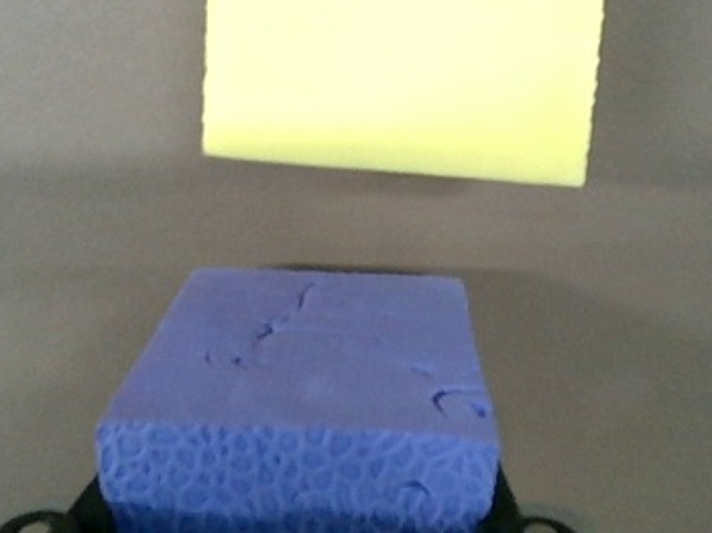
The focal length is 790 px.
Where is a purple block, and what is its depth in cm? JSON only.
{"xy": [298, 440], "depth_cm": 11.5}
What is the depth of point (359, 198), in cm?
18.9
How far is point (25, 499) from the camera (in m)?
0.210
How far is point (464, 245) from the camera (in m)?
0.191
